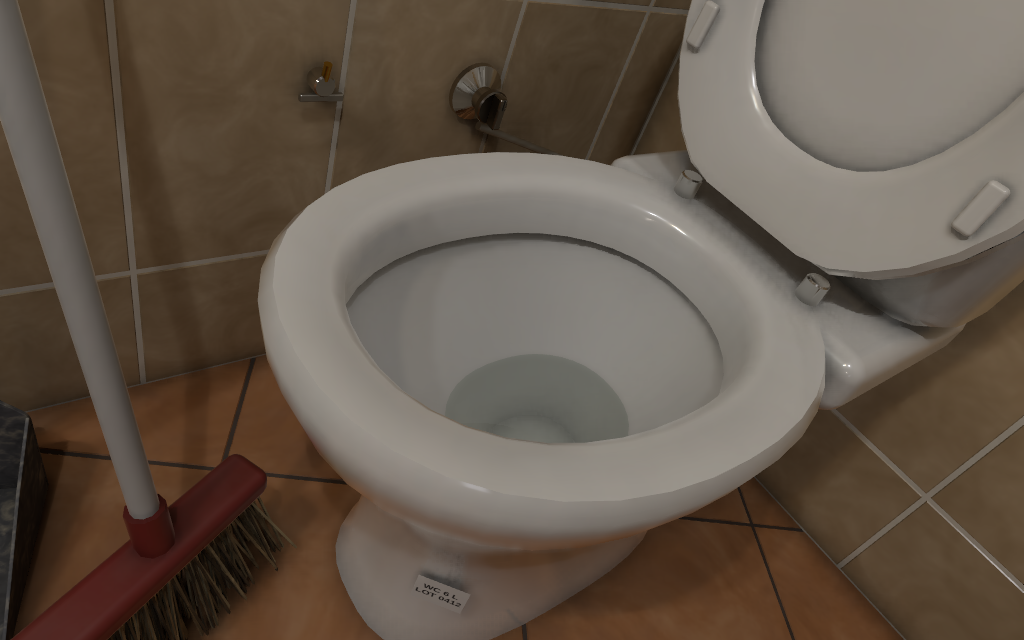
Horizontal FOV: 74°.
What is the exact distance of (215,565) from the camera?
606 millimetres

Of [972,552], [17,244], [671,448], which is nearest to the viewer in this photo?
[671,448]

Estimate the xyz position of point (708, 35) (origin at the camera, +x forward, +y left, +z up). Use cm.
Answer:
(61.2, -17.8, 25.7)

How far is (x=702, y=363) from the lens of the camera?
63.2 cm

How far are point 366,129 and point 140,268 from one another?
0.272 meters

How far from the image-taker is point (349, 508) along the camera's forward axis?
30.08 inches

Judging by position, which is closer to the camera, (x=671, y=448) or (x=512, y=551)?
(x=671, y=448)

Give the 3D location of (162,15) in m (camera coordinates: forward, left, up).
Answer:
(0.539, 0.279, 0.243)

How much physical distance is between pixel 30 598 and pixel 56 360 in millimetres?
234

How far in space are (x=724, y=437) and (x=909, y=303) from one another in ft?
0.908

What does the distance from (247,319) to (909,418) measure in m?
0.797

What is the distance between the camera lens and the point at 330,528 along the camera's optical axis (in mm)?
740

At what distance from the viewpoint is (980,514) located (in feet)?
2.481

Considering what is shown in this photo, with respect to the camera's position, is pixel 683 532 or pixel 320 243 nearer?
pixel 320 243

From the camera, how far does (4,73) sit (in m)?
0.316

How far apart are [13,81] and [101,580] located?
36.7cm

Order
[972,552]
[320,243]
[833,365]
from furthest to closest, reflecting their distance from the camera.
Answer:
[972,552]
[833,365]
[320,243]

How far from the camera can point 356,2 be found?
24.59 inches

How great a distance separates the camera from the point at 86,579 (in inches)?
19.89

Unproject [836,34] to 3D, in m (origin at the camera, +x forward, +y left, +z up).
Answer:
(0.548, -0.263, 0.231)

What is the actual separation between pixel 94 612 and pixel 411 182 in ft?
1.297

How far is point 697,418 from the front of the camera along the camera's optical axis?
44.6 centimetres

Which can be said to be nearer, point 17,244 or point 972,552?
point 17,244
